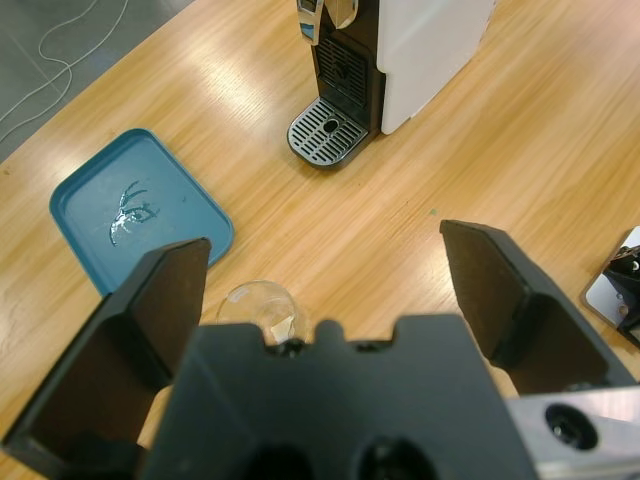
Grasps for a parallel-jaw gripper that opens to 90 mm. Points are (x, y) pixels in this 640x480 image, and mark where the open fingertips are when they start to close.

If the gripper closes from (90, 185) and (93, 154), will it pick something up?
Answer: No

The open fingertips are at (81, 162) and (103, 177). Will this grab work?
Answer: Yes

